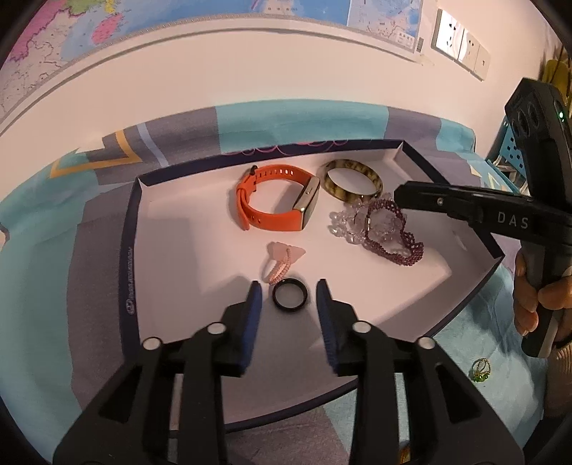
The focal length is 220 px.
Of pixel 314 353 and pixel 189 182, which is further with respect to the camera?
pixel 189 182

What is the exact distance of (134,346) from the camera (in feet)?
0.267

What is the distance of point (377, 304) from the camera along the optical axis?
5.32 inches

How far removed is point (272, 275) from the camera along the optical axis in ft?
0.461

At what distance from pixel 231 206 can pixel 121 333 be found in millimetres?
127

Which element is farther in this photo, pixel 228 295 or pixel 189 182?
pixel 189 182

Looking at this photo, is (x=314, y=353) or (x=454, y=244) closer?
(x=314, y=353)

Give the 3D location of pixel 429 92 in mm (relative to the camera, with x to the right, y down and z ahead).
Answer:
(264, -258, 285)

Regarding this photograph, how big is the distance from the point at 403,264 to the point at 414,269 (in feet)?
0.037

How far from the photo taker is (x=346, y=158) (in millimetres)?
222

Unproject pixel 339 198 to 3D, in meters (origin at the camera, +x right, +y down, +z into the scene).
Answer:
(0.046, -0.029, 0.191)

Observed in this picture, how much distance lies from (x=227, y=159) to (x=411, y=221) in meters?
0.179

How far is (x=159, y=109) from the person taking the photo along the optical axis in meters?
0.190

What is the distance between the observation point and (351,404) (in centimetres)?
9.5

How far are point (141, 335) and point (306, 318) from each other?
0.324ft

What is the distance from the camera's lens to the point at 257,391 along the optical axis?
0.096 m

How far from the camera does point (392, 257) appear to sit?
15.6 cm

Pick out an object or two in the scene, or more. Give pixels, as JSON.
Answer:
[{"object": "blue perforated basket", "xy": [511, 153]}, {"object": "black ring", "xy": [289, 295]}]
